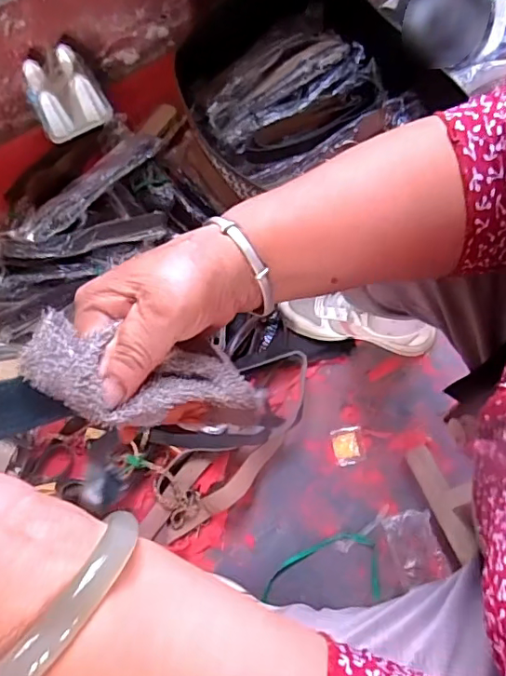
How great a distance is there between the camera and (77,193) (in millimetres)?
846

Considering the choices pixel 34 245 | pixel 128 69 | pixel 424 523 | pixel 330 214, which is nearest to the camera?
pixel 330 214

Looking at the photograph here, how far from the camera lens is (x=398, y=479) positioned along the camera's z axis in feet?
2.511

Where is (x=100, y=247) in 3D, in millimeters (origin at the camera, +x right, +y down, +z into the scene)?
(-236, -141, 816)

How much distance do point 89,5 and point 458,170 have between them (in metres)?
0.871

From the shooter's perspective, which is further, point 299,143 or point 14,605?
point 299,143

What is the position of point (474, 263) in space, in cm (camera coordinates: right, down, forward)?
(14.3, -4.8, 33.7)

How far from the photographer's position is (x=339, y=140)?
0.848 meters

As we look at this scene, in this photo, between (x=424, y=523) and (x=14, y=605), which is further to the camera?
(x=424, y=523)

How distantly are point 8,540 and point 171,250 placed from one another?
147 mm

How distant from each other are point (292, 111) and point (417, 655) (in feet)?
2.600

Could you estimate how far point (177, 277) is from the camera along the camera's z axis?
25.4 centimetres

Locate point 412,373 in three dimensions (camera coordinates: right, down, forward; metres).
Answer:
(0.250, 0.056, 0.824)

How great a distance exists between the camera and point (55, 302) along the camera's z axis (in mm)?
790

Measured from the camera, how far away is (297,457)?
779mm

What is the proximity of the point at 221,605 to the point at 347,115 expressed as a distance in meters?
0.794

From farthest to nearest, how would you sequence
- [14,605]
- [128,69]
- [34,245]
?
[128,69]
[34,245]
[14,605]

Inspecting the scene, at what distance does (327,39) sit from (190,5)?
0.294 m

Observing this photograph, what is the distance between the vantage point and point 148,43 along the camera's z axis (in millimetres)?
1017

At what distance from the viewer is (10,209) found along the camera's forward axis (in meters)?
0.931

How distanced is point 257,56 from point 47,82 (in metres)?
0.370

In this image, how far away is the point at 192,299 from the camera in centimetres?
25.2
